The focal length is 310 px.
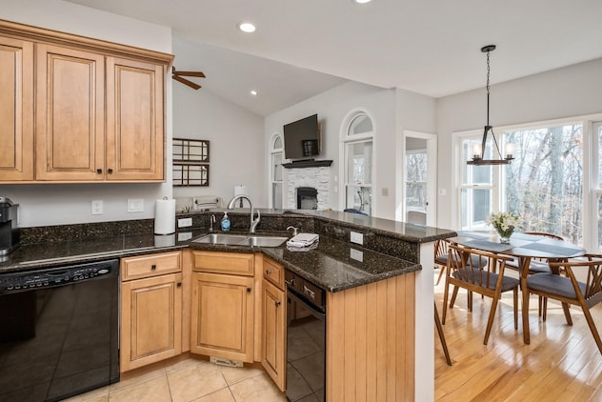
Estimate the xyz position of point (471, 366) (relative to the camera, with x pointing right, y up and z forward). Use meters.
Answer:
(1.29, -1.25, 2.31)

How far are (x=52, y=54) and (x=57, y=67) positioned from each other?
79mm

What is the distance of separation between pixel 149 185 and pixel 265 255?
1369 millimetres

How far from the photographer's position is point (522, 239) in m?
3.35

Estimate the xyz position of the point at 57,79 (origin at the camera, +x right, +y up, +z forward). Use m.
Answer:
(-1.66, 0.83, 2.08)

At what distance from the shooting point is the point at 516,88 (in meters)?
4.19

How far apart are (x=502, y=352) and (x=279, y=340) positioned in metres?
1.89

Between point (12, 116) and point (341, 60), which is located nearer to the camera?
point (12, 116)

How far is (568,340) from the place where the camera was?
267 cm

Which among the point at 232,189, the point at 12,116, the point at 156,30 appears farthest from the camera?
the point at 232,189

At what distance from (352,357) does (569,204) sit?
3969 mm

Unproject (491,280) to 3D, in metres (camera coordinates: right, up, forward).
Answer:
(1.78, -0.74, 2.85)

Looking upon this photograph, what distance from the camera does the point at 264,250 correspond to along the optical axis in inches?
83.0

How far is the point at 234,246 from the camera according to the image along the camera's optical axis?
2.17 metres

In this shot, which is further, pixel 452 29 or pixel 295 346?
pixel 452 29

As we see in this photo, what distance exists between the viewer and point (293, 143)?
20.9ft

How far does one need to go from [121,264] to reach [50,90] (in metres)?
1.28

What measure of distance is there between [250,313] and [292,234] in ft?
2.58

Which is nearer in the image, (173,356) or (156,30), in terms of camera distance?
(173,356)

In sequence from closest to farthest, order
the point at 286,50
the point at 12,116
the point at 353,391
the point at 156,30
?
the point at 353,391 → the point at 12,116 → the point at 156,30 → the point at 286,50

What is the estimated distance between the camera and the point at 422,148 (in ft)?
17.5

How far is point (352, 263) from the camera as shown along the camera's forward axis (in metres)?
1.81

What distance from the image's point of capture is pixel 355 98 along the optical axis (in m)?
5.09
